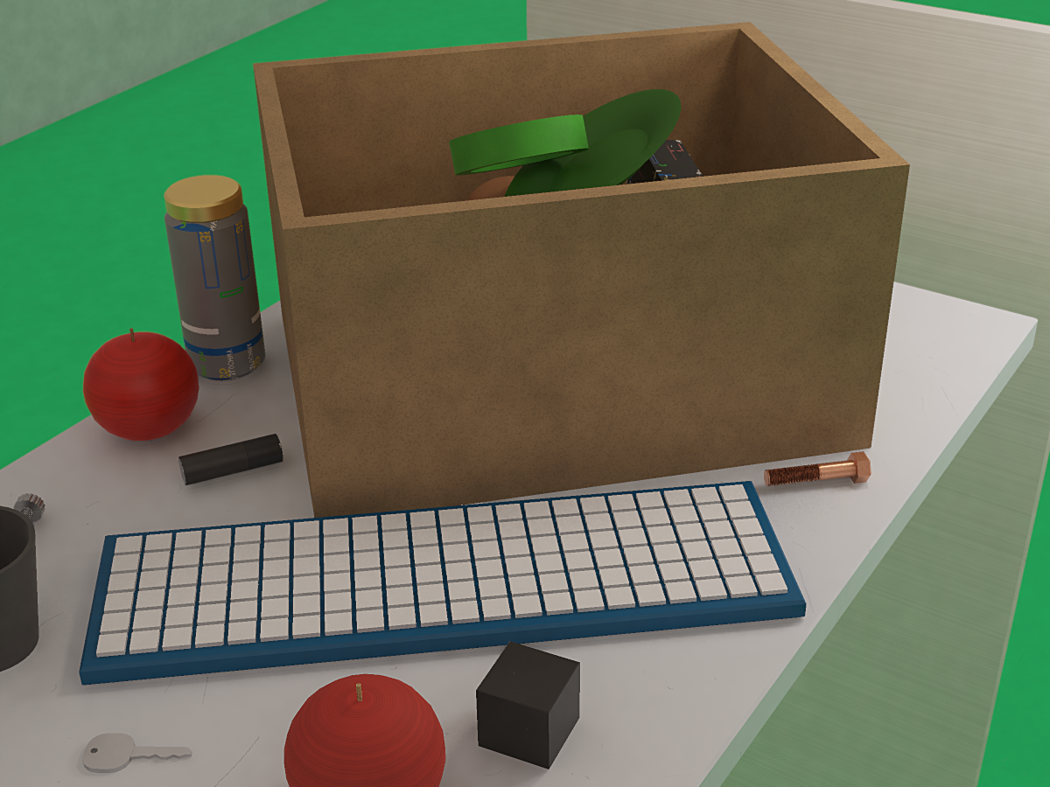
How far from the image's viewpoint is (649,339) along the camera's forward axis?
0.962 meters

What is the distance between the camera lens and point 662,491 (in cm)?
98.6

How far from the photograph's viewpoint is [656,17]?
1.393m

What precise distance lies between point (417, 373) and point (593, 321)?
0.119 m

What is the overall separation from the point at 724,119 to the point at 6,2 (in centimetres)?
317.6

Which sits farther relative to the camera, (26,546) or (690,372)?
(690,372)

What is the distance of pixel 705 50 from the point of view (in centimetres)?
117.4

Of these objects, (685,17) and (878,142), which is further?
(685,17)

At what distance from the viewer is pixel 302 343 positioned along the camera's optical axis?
0.908 m

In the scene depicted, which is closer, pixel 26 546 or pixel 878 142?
pixel 26 546

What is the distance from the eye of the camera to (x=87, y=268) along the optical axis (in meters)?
3.347

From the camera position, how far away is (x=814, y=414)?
1025mm

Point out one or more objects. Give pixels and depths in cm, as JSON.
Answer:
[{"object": "key", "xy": [122, 753], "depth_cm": 80.4}, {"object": "bolt", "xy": [822, 471], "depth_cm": 100.6}]

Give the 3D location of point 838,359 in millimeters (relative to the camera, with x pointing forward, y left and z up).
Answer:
(1004, -216, 23)

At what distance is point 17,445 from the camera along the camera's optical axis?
2731 mm

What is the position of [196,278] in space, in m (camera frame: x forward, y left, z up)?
(1.089, 0.245, 0.086)

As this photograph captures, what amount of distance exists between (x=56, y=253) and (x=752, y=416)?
2.730 m

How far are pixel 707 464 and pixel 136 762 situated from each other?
43.8 cm
